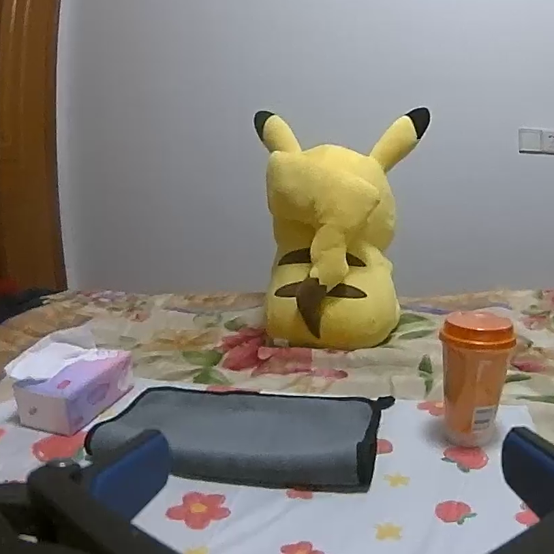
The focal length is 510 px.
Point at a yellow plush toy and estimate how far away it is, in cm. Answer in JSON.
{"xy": [330, 197], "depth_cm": 79.9}
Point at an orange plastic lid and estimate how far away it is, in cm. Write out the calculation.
Pixel: (478, 330)
Edges: (441, 330), (514, 330)
Span in the image = 514 − 441 = 73 px
Physical span ≈ 7.5 cm
Distance = focal length × physical span / span in the image = 510 × 7.5 / 73 = 52.4 cm
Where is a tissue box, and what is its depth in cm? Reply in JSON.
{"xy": [61, 403], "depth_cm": 51.0}
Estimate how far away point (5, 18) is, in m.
1.40
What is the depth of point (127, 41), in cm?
173.9
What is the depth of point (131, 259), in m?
1.99
